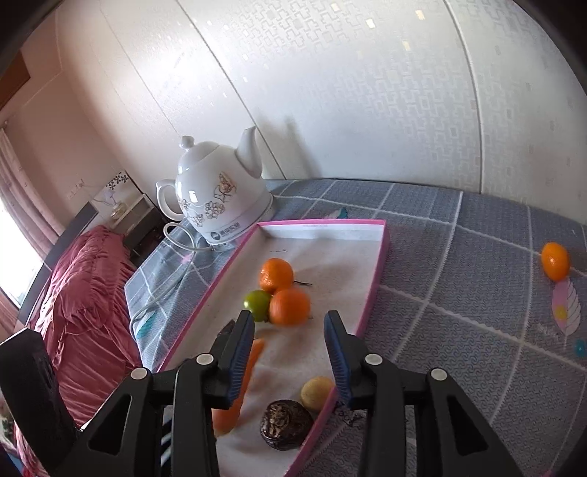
Q: What distance is the dark wrinkled fruit at pixel x=286, y=423 from the camera at? In metres, please.
A: 0.130m.
Q: Report the depth value at the small yellow fruit at pixel x=317, y=393. In metres, please.
A: 0.141m.
Q: is the carrot at pixel x=227, y=420 behind the white floral kettle at pixel x=216, y=198 depth-wise
Write 1 for yes and 0 for no.
A: 0
Q: What distance separates the green fruit at pixel x=258, y=305 from the camera? In metres, please.
A: 0.220m.
Q: Point x=425, y=241 and the pink-rimmed white tray at pixel x=374, y=279: which one is nearer to the camera?
A: The pink-rimmed white tray at pixel x=374, y=279.
Q: how far away is point x=194, y=365 from the camera in this shot
In metres, please.
A: 0.072m.
Q: So how far away from us is point x=254, y=410 in this picture? In metres, please.
A: 0.167m.
